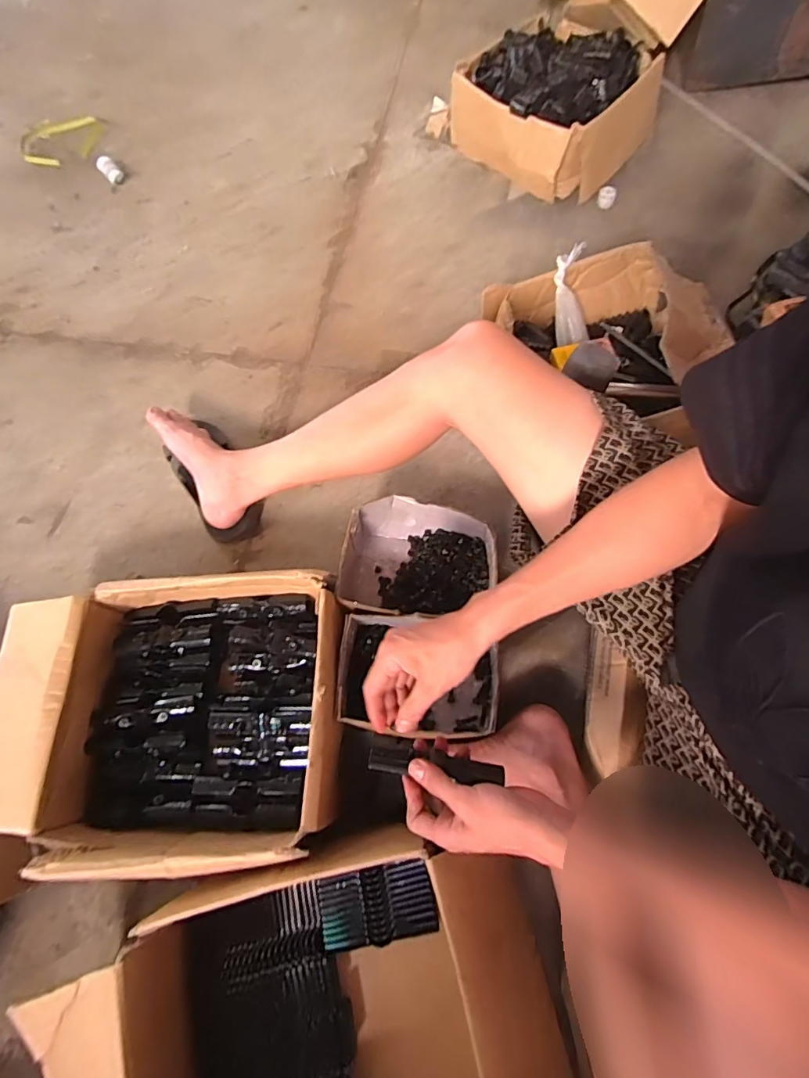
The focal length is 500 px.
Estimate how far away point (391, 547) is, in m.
0.667
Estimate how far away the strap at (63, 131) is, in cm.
115.6
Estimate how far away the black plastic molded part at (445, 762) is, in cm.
48.6
